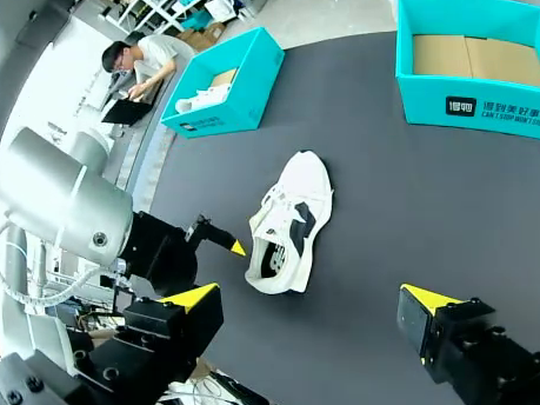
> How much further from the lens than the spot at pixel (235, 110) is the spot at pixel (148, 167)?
Approximately 45.5 cm.
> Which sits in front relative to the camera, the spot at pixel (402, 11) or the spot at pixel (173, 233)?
The spot at pixel (173, 233).
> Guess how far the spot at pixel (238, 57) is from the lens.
It's about 77.6 cm away.
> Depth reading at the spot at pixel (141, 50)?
It's 136.0 cm away.
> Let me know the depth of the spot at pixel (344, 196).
Close to 46.9 cm.
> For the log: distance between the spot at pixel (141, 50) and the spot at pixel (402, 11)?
It comes to 171.6 cm.
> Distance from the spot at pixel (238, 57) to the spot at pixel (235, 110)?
Approximately 33.6 cm.
